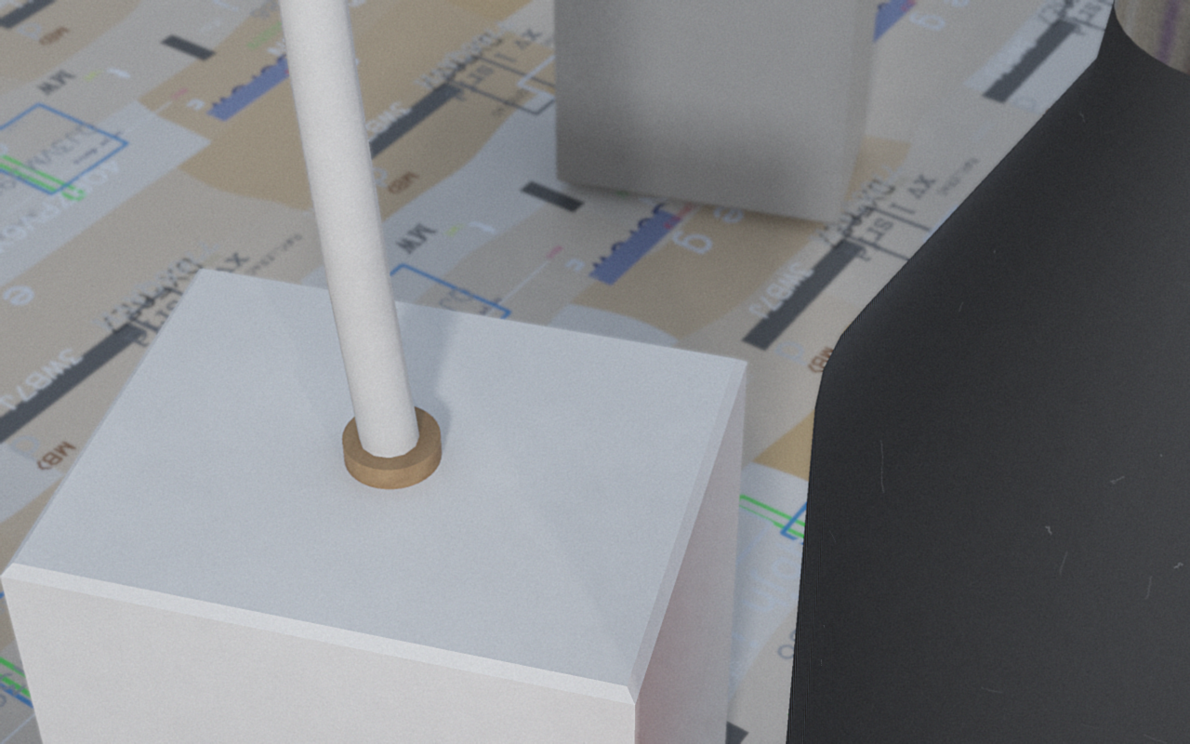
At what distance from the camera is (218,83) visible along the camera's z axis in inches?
30.21

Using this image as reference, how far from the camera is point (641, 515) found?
405mm

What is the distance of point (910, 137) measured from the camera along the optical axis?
2.435 feet

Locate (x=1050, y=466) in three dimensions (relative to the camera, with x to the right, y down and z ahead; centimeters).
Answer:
(5.2, 1.1, 24.9)

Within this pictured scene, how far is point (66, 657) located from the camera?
40.7 centimetres

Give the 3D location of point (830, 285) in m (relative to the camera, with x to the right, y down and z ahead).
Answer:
(0.073, -0.027, 0.682)

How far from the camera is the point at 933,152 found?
736 millimetres

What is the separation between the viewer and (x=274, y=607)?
388 mm

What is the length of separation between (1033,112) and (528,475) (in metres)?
0.392

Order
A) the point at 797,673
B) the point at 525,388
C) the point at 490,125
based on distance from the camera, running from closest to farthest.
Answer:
the point at 797,673 < the point at 525,388 < the point at 490,125

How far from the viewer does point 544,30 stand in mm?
793

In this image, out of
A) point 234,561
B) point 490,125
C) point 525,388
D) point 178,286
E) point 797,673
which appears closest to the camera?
point 797,673

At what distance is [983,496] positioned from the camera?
10.02 inches

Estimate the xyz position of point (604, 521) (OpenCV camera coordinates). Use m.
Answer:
(0.002, 0.027, 0.404)

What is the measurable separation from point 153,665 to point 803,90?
33.5 centimetres

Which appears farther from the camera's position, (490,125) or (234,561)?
(490,125)

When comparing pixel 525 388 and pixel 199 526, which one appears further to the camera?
pixel 525 388

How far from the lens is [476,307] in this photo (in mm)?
674

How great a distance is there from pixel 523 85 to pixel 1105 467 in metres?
0.538

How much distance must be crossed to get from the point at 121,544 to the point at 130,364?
0.261 m

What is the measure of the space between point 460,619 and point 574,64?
0.331 meters

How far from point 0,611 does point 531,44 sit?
30.6 cm
